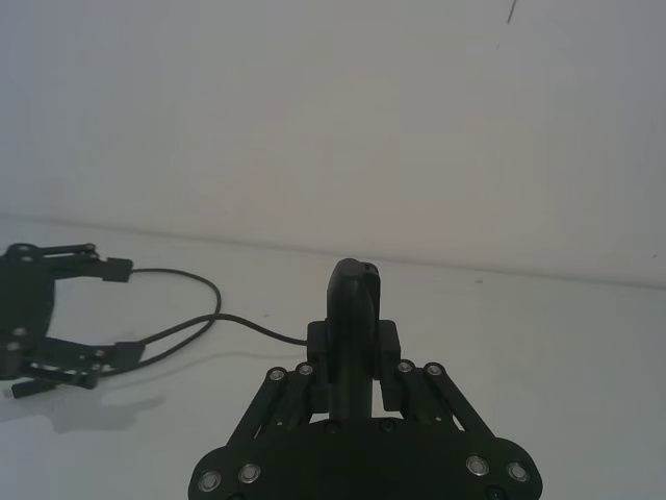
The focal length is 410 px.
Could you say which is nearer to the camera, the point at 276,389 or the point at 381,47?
the point at 276,389

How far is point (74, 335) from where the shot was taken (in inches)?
17.38

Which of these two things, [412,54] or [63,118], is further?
[63,118]

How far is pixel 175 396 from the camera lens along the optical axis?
385mm

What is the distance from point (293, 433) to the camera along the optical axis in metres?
0.111

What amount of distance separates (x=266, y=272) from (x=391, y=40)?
0.332 metres

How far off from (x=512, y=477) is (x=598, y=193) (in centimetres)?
55.2

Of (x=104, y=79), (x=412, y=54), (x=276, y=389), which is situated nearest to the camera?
(x=276, y=389)

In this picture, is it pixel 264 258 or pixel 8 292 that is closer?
pixel 8 292

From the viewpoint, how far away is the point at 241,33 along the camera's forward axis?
509 millimetres

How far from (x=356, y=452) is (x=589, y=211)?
1.872ft

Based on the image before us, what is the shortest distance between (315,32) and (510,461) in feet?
1.674

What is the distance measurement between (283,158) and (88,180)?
0.326 m

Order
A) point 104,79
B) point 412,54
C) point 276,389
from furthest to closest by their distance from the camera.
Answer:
point 104,79 > point 412,54 > point 276,389

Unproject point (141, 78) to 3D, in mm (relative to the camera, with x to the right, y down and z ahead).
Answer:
(-265, -234, 555)

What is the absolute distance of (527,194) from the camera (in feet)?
1.811

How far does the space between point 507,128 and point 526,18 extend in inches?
4.82

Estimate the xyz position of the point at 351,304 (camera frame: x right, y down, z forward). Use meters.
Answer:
(0.006, 0.020, 0.152)

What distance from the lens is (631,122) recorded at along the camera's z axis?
0.487 metres

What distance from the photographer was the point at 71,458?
1.086ft

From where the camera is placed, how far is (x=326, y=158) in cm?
57.2

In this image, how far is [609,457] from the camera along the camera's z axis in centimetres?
34.0

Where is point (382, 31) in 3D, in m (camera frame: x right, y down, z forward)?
(0.056, -0.259, 0.483)
